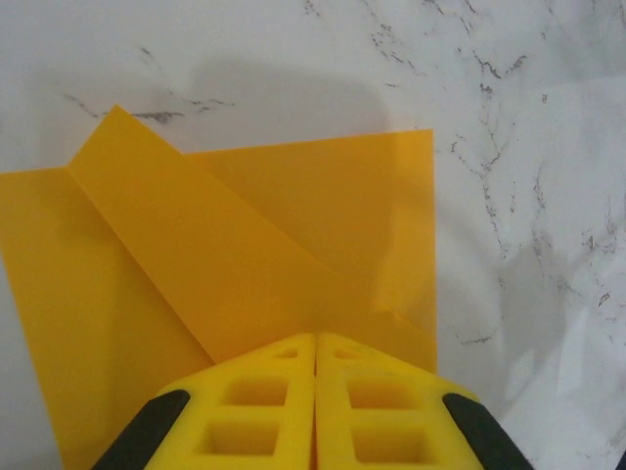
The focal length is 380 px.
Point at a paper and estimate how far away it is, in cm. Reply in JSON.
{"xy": [245, 255], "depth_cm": 7.7}
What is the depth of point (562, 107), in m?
0.153
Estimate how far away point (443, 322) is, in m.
0.124
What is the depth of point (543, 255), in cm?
15.8
